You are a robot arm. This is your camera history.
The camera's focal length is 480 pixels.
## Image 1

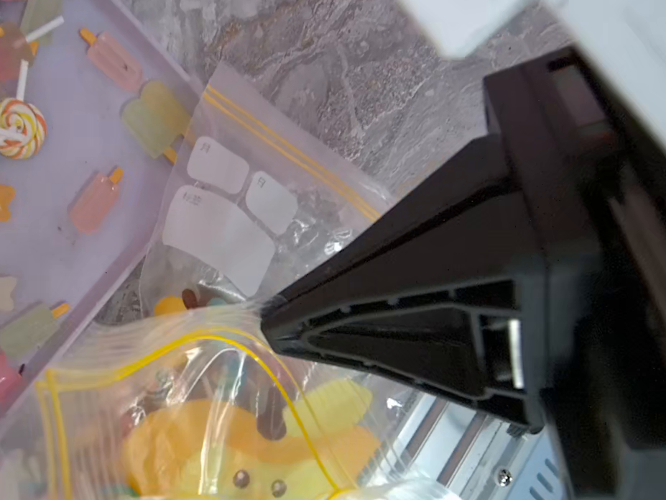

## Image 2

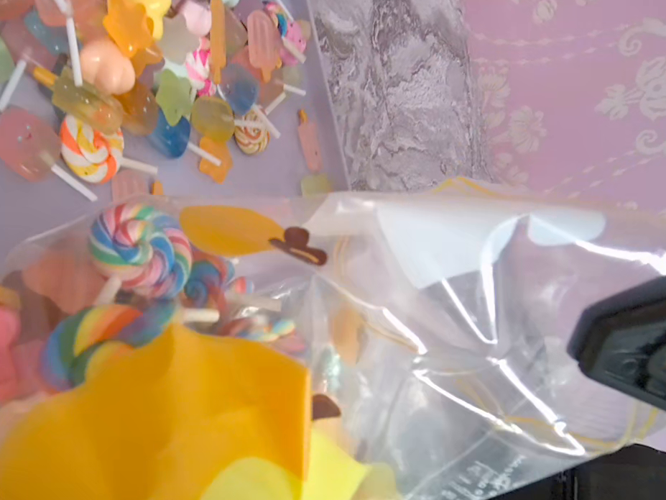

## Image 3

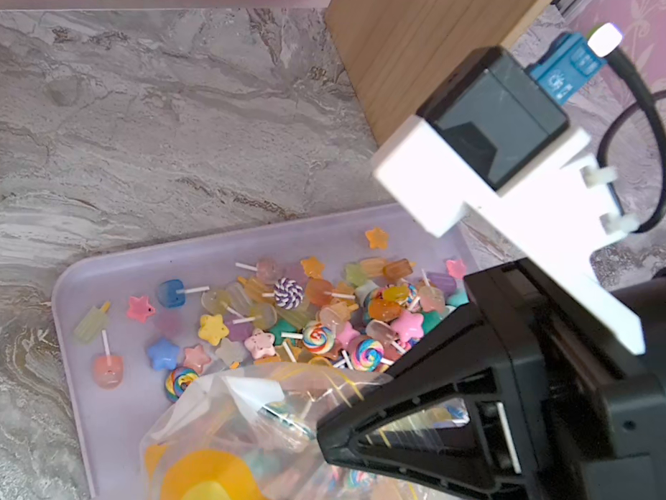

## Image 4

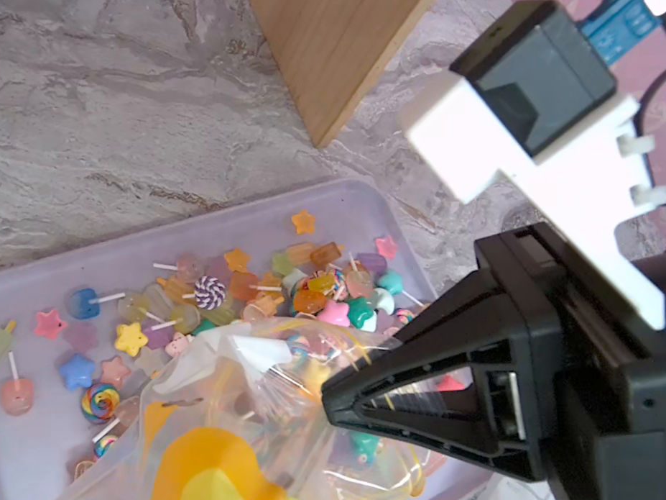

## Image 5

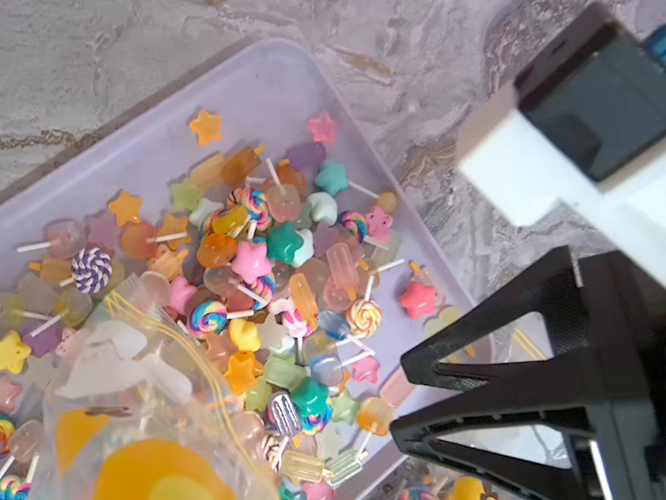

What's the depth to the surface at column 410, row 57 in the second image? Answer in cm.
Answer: 49.6 centimetres.
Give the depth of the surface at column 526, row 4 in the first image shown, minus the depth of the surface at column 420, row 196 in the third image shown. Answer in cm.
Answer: -8.1 centimetres.
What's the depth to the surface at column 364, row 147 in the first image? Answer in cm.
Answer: 31.6 centimetres.
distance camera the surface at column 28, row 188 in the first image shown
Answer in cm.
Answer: 20.6 centimetres.
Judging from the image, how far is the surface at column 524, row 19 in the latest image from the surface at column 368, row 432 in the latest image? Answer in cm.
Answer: 32.6 centimetres.
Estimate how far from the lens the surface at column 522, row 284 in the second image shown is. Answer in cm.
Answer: 13.7 centimetres.
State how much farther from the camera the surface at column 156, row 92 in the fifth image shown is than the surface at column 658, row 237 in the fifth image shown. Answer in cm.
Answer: 16.5 centimetres.
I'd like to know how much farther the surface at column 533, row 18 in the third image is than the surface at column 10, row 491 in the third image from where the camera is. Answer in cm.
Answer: 15.7 centimetres.
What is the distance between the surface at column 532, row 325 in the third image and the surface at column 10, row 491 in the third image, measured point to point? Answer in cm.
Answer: 29.6 centimetres.
